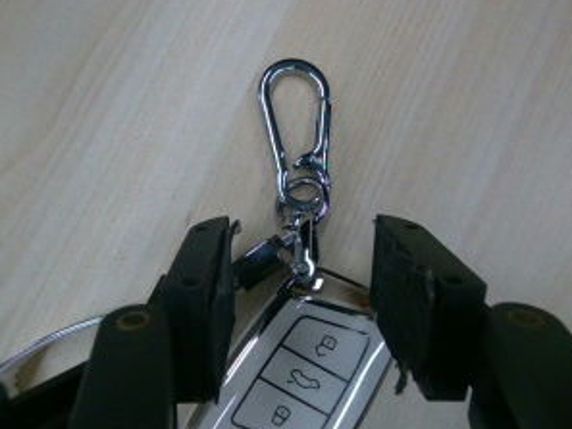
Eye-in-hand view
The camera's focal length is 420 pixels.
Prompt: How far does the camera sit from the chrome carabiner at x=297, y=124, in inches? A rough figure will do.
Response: 5 in

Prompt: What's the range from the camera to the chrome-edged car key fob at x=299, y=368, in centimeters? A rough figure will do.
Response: 11 cm

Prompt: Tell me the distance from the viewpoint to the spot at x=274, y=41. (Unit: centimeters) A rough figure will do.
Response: 13 cm

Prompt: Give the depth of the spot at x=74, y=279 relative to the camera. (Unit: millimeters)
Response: 121 mm

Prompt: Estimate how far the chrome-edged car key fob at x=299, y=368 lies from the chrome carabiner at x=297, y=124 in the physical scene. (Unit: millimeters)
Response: 71 mm

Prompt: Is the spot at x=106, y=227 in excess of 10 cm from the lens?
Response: yes

